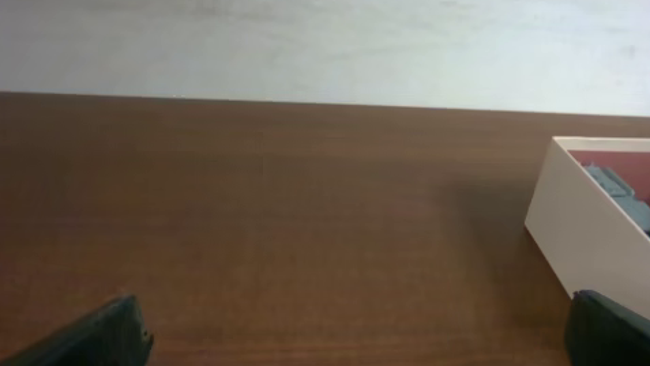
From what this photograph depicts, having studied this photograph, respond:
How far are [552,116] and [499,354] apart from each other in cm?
42.8

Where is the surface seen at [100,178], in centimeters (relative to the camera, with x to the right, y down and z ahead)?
(-21.4, -0.5, 44.0)

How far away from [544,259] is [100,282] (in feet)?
1.132

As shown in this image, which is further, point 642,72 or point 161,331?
point 642,72

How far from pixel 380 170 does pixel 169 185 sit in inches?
8.24

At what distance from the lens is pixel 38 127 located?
20.58 inches

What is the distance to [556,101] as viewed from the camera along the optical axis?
1.955 feet

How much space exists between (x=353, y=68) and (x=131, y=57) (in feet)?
0.925

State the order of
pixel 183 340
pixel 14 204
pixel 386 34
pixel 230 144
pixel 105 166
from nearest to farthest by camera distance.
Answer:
pixel 183 340 < pixel 14 204 < pixel 105 166 < pixel 230 144 < pixel 386 34

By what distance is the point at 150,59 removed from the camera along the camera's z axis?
0.572 metres

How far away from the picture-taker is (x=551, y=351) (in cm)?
28.6

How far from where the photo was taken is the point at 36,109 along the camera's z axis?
562 mm

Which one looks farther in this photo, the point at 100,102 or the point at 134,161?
the point at 100,102

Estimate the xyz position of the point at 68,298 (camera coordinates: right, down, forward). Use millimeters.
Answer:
(-174, 79, 320)

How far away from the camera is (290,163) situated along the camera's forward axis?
47.2 cm

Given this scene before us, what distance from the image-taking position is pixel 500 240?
14.82 inches

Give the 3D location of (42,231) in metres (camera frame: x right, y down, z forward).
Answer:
(-0.226, 0.039, 0.377)

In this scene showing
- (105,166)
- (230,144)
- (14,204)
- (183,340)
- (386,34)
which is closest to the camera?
(183,340)

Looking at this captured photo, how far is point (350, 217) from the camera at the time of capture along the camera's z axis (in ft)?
1.309

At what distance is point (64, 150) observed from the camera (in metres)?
0.482

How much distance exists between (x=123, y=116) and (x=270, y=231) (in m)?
0.289

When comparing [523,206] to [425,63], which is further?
[425,63]

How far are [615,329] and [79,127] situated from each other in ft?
1.856
